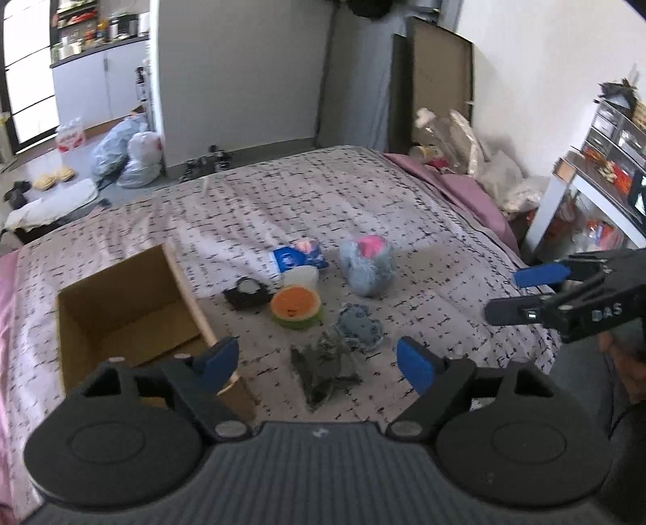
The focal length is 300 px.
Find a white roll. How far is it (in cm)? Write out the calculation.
Location: (301, 277)
Edge pixels: (282, 275), (318, 279)
Span in the image = √((318 - 282)² + (279 - 275)²) = 36 px
Actual span ≈ 4.7 cm
Distance = focal length × actual span / span in the image = 300 × 4.7 / 36 = 39.2 cm
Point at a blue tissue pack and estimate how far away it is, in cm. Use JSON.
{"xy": [299, 255], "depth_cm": 43.1}
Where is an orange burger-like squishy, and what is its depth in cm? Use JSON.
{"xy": [296, 306], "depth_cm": 35.5}
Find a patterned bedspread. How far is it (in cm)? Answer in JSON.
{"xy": [283, 202], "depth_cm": 56.9}
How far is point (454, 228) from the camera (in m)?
0.557
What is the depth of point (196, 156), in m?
1.451
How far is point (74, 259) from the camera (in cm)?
40.6
